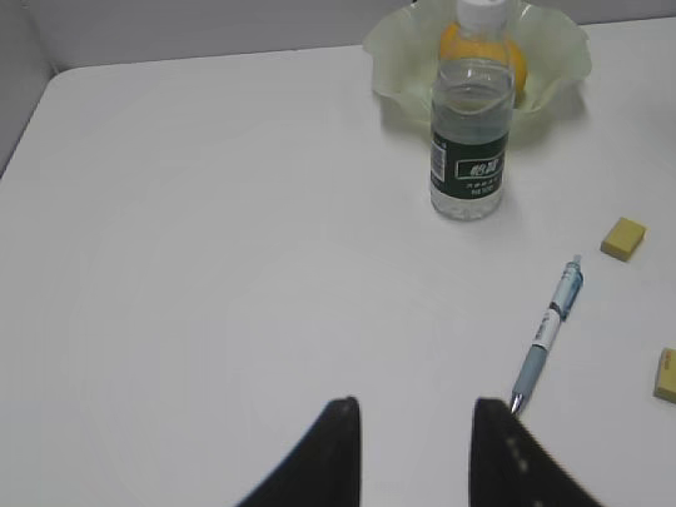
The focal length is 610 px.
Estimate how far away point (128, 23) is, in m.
0.649
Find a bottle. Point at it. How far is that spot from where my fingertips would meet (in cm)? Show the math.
Where the fingertips would meet: pixel (412, 440), depth ≈ 12.0 cm
Bottle: pixel (473, 87), depth ≈ 42.0 cm
Forward = object depth − fingertip depth = 42.0 − 12.0 = 30.0 cm
Right of the fingertips ≈ 4.8 cm
Down from the fingertips ≈ -16.2 cm
Distance = √(forward² + right² + down²) = √(30.0² + 4.8² + (-16.2)²) = 34.4 cm
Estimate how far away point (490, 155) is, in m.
0.455
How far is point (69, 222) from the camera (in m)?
0.515
